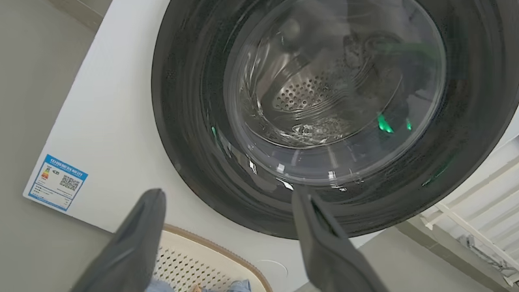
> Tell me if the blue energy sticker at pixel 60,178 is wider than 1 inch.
Yes
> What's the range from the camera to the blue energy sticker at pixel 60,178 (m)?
0.494 meters
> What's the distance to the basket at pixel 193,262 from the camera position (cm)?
56.8 centimeters
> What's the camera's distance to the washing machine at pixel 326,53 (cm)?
44.4 centimeters
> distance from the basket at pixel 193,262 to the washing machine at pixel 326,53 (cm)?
41.2 centimeters
